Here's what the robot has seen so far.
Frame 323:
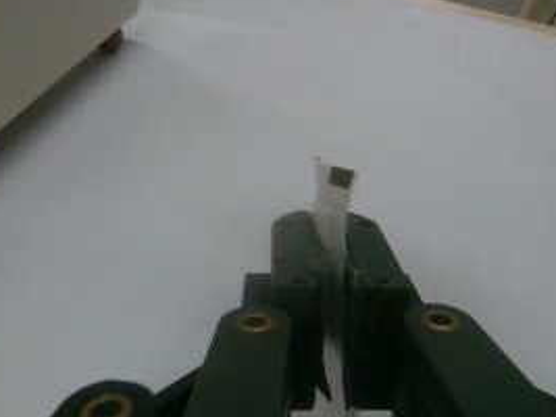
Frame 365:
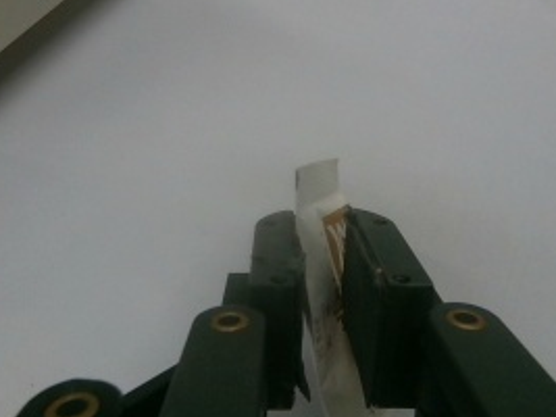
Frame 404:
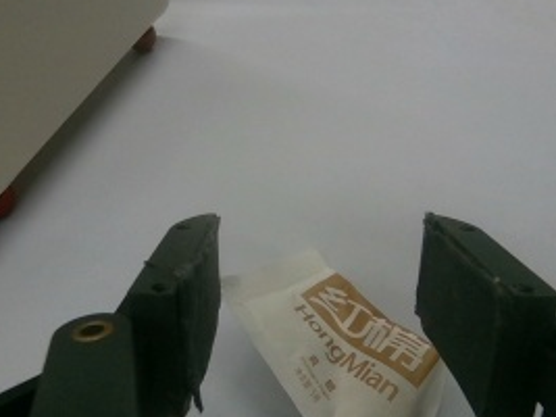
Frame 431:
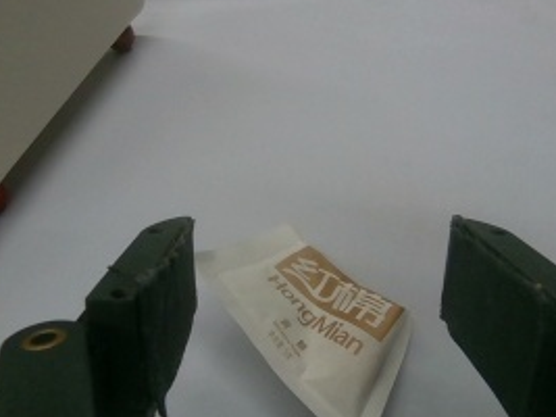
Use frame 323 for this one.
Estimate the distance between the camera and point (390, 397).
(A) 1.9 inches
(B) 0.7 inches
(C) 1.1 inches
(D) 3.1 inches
D
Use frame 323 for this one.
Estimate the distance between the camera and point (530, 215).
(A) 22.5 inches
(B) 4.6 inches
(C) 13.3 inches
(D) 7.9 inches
D
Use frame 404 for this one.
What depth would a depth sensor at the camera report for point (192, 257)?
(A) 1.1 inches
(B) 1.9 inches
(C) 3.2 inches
C
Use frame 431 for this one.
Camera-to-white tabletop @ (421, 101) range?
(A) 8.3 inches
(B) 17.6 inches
A
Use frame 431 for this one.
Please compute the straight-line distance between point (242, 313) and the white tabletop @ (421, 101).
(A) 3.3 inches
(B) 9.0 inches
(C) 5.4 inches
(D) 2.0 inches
C
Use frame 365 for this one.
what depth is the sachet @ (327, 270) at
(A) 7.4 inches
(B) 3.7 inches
B
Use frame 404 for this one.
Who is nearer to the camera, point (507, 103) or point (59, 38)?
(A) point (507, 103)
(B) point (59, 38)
B
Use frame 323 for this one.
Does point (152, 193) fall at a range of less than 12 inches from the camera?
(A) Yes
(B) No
A
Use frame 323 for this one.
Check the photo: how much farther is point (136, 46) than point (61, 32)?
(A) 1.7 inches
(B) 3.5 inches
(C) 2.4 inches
C
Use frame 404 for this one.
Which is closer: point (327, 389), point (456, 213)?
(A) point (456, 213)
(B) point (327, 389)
B
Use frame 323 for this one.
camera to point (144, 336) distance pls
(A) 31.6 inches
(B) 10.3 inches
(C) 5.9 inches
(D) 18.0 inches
C
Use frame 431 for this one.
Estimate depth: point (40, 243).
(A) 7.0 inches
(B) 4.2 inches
A
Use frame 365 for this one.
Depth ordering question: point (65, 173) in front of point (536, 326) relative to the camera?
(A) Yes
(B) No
B
